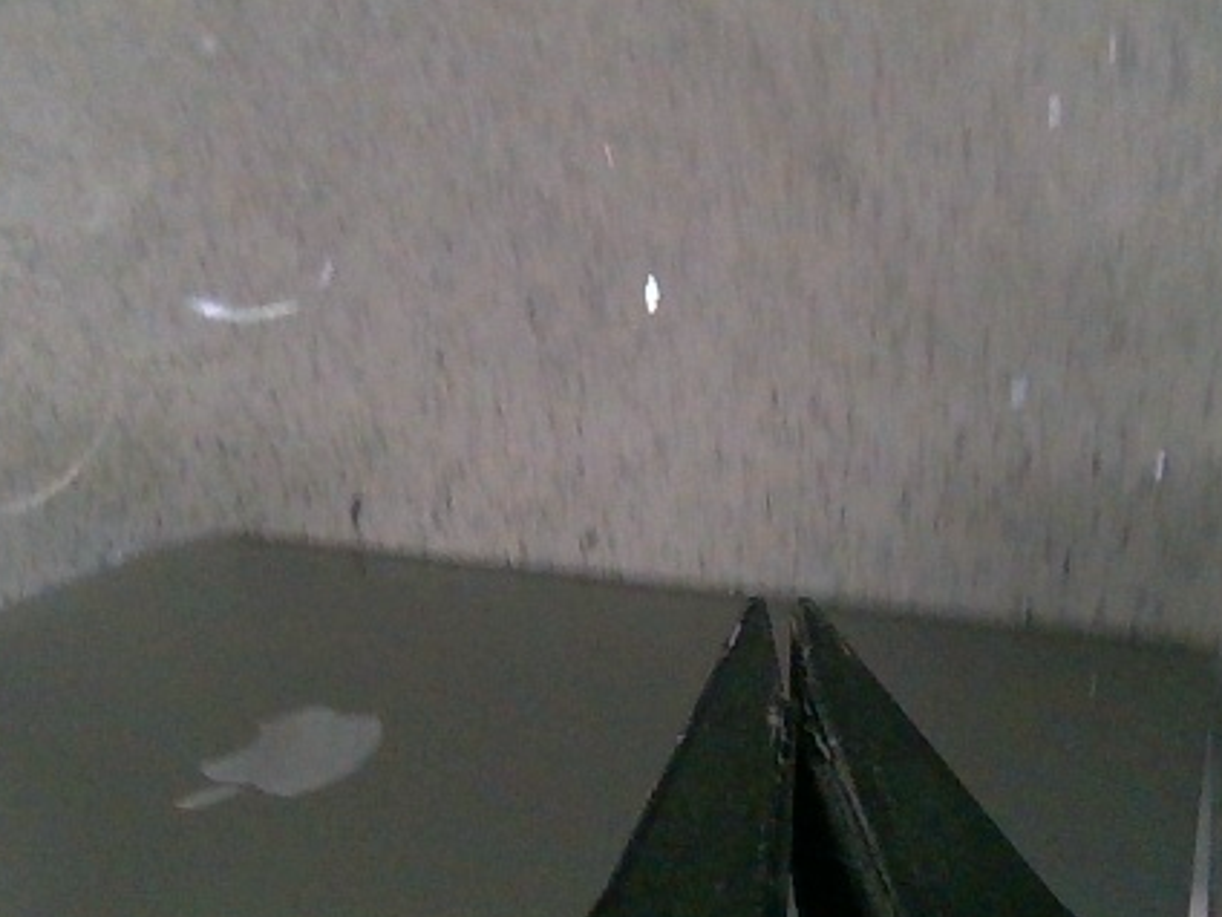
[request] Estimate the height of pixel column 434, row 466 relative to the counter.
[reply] 0.00 metres.
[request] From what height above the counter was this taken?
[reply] 0.27 metres.
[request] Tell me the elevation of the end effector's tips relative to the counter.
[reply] 0.18 metres.
